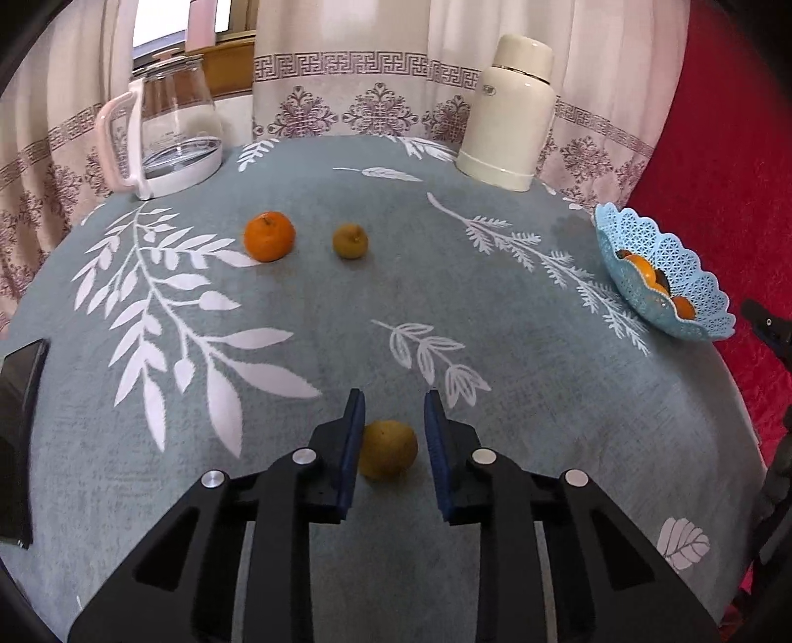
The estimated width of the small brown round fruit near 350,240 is 3 cm.
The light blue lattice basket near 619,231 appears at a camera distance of 30 cm.
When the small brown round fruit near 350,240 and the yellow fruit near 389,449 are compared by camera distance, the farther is the small brown round fruit.
